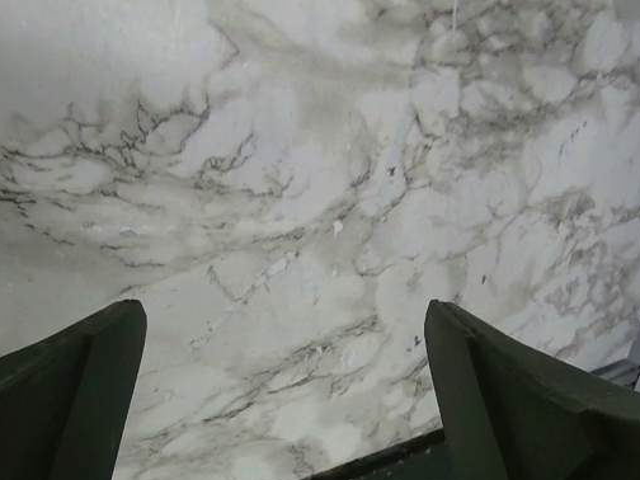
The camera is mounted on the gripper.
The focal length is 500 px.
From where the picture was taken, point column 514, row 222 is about 40 cm away.
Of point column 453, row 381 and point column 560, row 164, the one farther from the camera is point column 560, row 164.
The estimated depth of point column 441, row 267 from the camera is 35 cm.
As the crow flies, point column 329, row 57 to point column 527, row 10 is 16 cm.
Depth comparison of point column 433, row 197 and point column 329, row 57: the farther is point column 433, row 197.
